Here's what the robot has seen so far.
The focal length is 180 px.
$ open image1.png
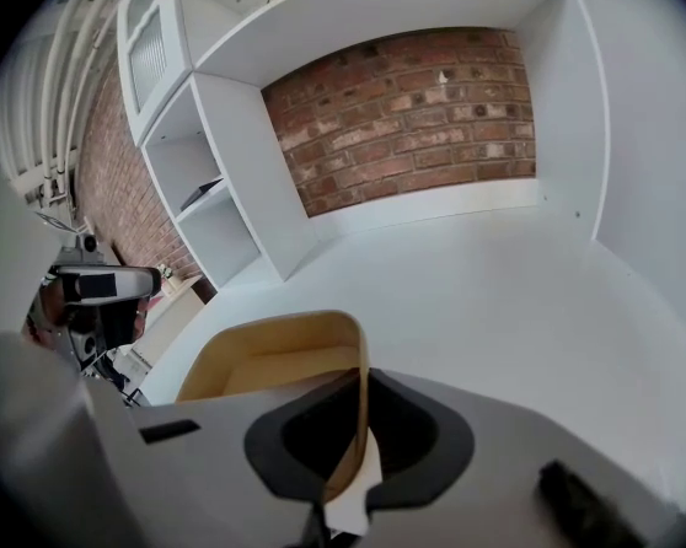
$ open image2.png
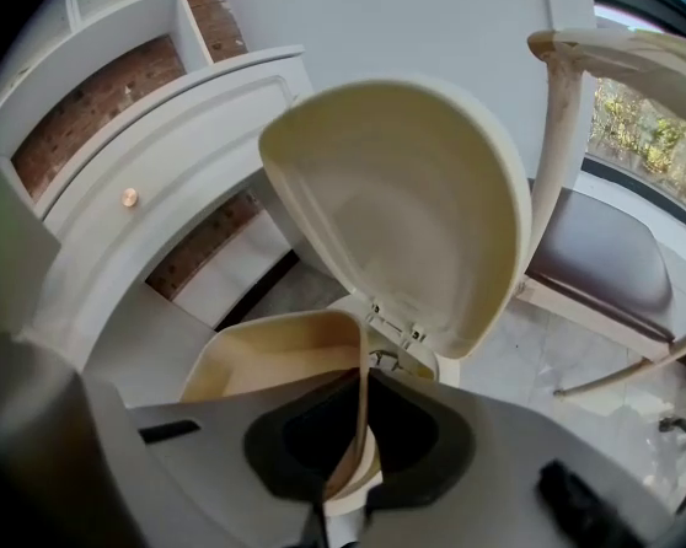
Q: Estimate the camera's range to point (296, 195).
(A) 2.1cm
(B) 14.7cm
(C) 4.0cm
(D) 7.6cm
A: B
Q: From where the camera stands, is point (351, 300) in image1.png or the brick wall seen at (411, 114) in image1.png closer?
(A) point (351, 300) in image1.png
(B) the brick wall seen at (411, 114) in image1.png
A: A
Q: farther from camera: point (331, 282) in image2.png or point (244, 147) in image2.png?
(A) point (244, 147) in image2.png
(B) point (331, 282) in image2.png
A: B
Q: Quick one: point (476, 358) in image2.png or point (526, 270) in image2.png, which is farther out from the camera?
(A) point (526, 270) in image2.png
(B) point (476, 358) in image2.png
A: B
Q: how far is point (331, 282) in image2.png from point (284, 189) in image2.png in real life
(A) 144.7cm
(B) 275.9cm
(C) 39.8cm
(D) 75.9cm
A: D
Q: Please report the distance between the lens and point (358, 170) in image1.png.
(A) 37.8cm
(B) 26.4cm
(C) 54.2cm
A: C
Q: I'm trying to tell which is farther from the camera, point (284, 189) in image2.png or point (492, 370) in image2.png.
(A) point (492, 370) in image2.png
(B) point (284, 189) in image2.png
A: A
